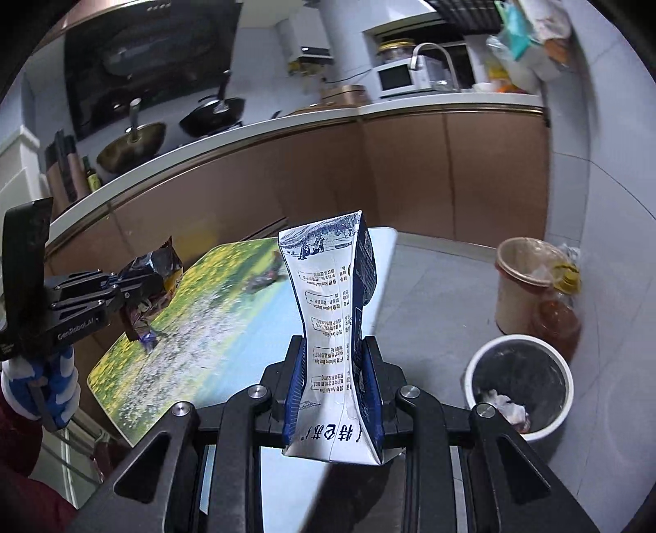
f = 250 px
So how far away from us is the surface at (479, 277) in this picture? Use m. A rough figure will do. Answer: The surface at (479, 277) sits about 1.02 meters away.
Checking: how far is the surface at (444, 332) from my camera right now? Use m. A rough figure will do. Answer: It's roughly 0.83 meters from the lens.
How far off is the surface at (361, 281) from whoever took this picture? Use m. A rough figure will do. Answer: About 0.12 meters.
